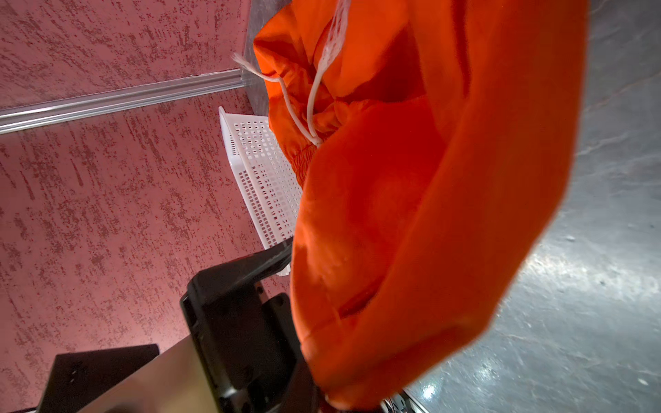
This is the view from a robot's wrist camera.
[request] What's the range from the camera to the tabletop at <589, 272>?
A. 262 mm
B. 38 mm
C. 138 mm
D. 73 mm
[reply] C
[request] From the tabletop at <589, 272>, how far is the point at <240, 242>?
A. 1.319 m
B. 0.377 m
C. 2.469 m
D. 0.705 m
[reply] D
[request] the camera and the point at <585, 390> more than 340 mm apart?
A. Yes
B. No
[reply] B
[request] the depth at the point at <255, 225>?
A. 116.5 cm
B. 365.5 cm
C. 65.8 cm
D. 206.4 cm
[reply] C
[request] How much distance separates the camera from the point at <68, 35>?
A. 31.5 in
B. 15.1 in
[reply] B
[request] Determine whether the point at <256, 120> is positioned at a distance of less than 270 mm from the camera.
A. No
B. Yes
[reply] A
